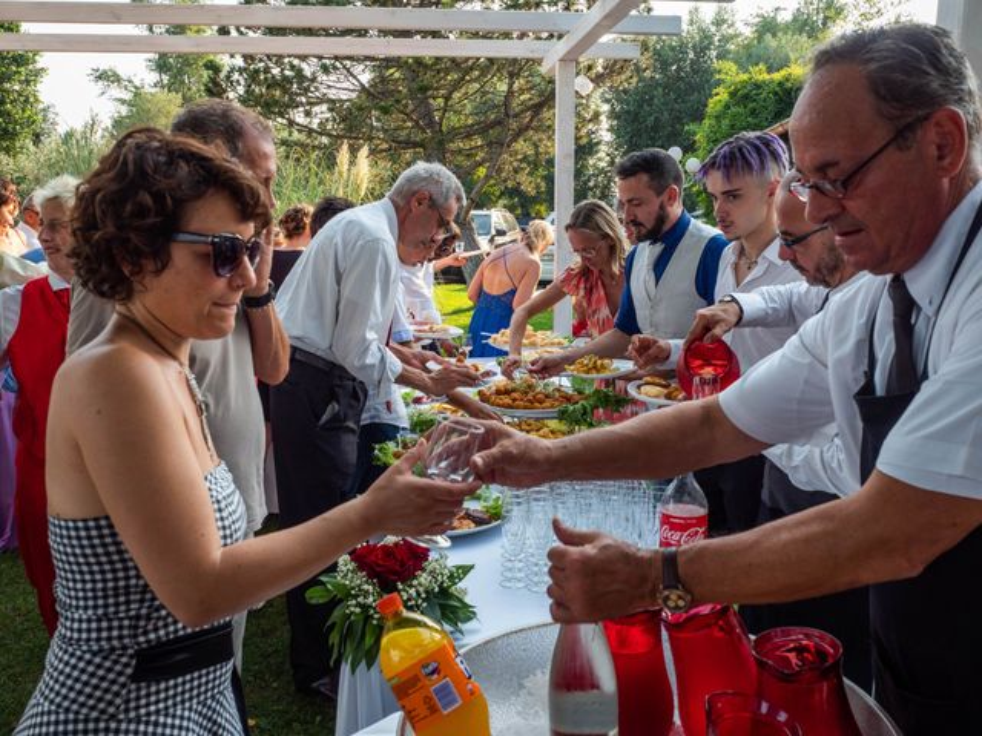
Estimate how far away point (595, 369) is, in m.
4.441
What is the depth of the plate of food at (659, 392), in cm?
374.8
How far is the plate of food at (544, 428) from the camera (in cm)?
369.7
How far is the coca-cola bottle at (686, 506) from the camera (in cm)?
211.3
